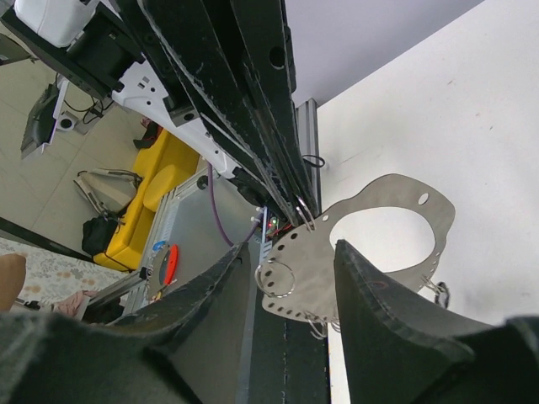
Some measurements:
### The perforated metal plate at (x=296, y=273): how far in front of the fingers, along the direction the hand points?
0.016 m

